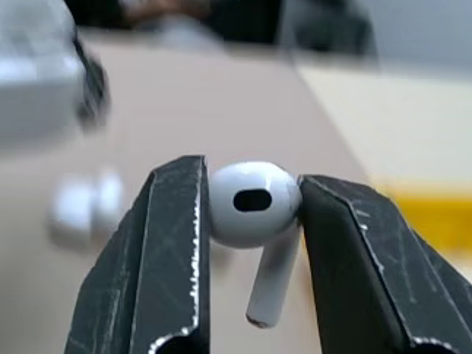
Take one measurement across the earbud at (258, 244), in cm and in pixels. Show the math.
Physical span ≈ 1.4 cm
Opposite edges: (221, 244), (297, 244)
Apparent span = 297 - 221 = 76 px
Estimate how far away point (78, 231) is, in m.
0.406
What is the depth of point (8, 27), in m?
0.183
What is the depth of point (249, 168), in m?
0.098
